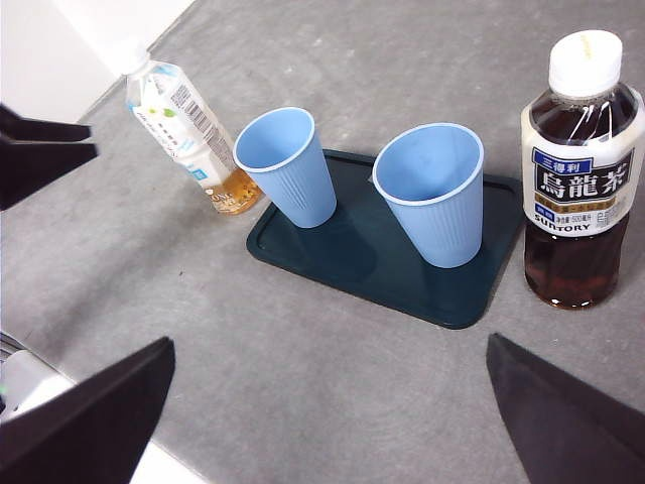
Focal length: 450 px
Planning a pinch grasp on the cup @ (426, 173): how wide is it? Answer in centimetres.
Best guess: 7.6 centimetres.
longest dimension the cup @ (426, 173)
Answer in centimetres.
Estimated 11.6 centimetres.
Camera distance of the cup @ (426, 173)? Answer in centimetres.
Roughly 39.5 centimetres from the viewpoint.
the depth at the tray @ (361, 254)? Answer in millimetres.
446 millimetres.
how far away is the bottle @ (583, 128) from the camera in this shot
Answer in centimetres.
Depth: 22.6 centimetres.
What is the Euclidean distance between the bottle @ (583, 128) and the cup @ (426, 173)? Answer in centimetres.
Around 17.4 centimetres, point to point.
